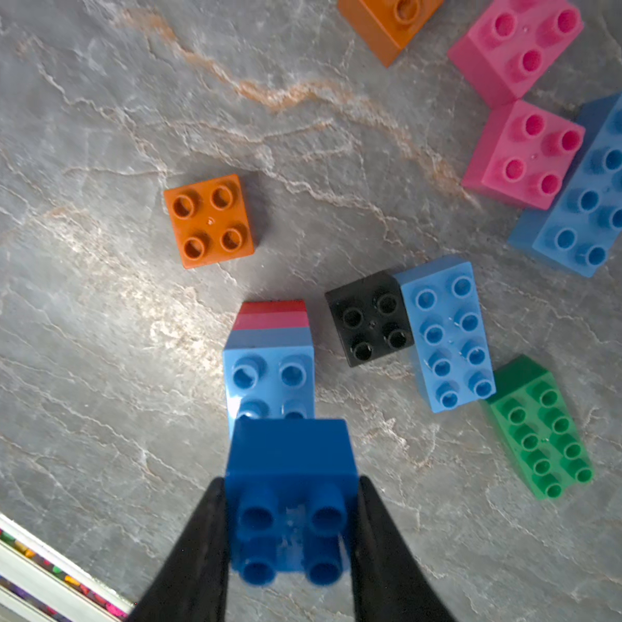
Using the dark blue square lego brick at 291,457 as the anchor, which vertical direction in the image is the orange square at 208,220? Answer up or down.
up
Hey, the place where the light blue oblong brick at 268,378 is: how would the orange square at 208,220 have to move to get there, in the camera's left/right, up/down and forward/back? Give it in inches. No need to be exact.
1 to the right, 2 down, 1 back
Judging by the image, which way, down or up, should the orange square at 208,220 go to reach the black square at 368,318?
down
